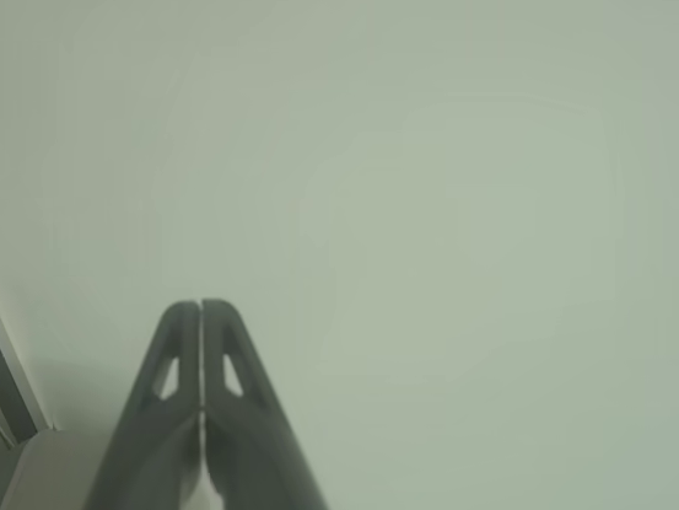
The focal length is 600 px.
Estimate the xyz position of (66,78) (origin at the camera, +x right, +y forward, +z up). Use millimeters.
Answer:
(-321, 676, 215)

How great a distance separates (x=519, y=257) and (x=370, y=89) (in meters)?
0.302

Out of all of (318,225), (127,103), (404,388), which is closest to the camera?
(127,103)

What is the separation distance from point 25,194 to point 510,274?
2.152ft

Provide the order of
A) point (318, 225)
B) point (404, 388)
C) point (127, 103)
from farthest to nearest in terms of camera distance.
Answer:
point (404, 388)
point (318, 225)
point (127, 103)

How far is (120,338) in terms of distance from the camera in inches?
34.60

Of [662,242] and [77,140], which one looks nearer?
[77,140]

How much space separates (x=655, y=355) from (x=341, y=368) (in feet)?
1.419

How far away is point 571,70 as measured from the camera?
0.722 m

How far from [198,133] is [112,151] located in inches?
4.51

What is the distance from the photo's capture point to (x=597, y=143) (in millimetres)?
767

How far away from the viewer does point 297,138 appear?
0.737m

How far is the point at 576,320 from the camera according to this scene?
894mm

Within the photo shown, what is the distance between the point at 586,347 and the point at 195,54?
2.181 feet

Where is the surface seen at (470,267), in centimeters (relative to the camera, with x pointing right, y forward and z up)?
(17.0, 84.3, -1.6)

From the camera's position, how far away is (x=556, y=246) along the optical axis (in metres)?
0.834

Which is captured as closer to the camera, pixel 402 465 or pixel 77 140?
pixel 77 140

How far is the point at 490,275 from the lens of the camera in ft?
2.790

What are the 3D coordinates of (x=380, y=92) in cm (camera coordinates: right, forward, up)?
(4.5, 71.9, 18.7)

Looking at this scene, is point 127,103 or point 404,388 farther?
point 404,388

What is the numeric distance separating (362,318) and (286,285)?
121 millimetres

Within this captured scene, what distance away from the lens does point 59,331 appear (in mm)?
865

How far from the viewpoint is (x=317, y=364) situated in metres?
0.919
